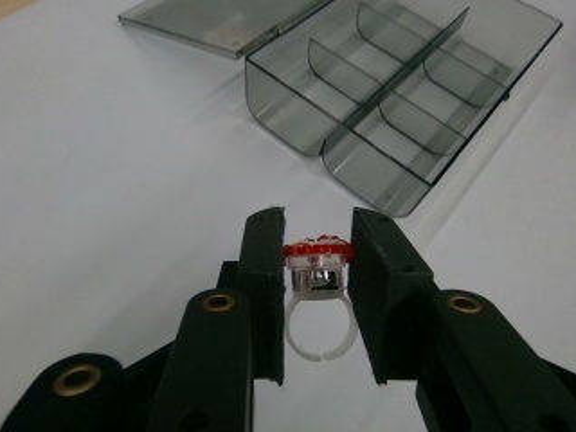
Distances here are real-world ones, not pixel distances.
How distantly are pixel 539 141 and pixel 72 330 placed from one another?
0.312 meters

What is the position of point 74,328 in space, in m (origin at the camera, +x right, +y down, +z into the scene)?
(-0.103, 0.054, 0.186)

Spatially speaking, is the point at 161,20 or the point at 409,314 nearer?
the point at 409,314

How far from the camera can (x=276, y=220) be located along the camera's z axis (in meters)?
0.103

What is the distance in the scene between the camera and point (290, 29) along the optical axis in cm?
23.6

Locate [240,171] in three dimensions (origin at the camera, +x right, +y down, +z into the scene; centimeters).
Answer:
(-2.9, -2.6, 23.5)

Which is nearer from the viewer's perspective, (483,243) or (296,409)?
(296,409)

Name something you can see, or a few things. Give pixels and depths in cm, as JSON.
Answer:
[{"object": "smoked compartment box", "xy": [404, 85], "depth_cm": 28.3}]

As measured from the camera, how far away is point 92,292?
194 millimetres

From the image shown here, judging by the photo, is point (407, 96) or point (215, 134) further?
point (407, 96)

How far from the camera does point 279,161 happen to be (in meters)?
0.242

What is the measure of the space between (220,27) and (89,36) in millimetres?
93

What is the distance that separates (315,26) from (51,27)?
18.8 centimetres

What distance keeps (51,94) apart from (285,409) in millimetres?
235

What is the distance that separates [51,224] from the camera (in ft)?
0.682

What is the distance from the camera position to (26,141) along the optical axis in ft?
0.753

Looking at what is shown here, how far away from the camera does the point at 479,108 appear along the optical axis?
10.87 inches

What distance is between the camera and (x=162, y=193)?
0.732ft
